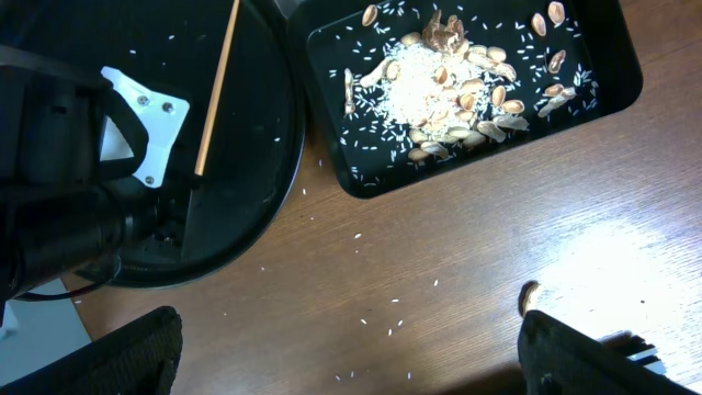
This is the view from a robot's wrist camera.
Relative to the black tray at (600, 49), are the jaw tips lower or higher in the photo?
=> The jaw tips are lower in the photo.
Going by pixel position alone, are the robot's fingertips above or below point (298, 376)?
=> The robot's fingertips appear above point (298, 376) in the photo.
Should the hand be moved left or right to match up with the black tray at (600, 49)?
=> Right!
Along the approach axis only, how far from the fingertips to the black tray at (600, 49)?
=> 28 cm from the fingertips.
